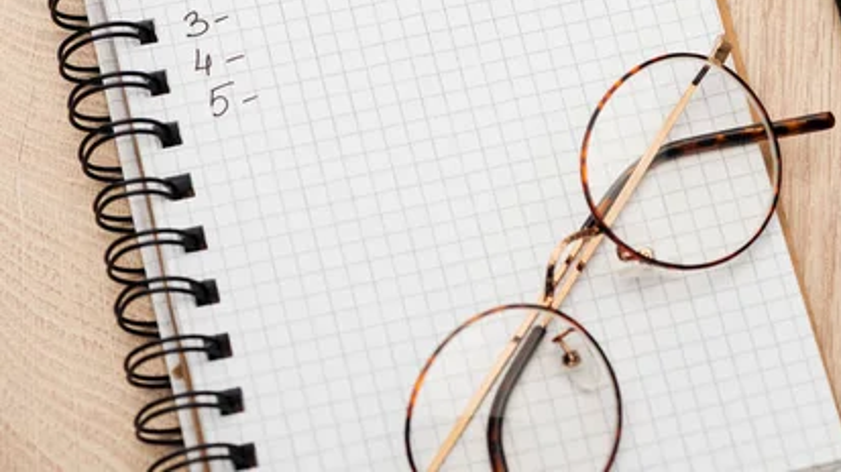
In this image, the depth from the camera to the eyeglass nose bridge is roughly 51.6 cm.
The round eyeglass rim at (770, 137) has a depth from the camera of 52.3 cm.
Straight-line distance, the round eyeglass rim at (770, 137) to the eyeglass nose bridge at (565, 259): 5.8 cm.
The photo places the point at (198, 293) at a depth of 51.2 cm.
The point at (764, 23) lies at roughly 54.2 cm from the camera.
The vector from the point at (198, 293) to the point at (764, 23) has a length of 15.4 cm.
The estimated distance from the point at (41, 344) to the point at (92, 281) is 1.9 cm.
